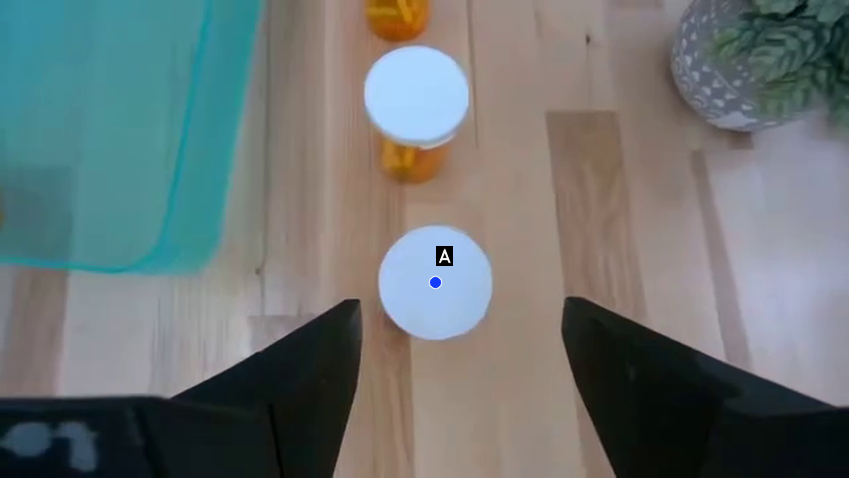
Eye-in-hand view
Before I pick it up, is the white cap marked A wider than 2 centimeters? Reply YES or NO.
YES
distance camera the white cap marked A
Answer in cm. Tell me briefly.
Somewhere near 16.9 centimeters.
